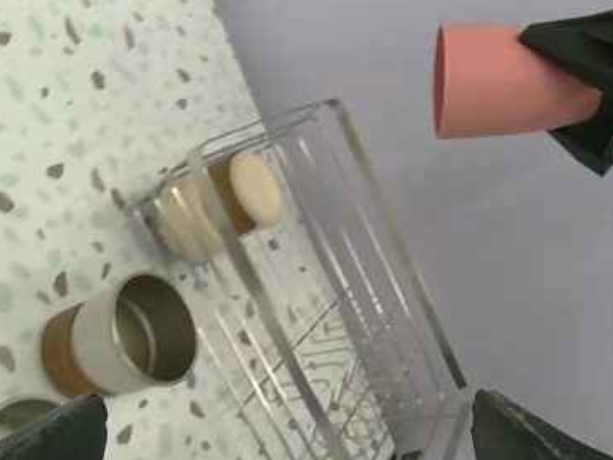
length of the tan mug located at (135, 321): 3.9 inches
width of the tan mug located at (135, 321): 2.6 inches
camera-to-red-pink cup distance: 16.3 inches
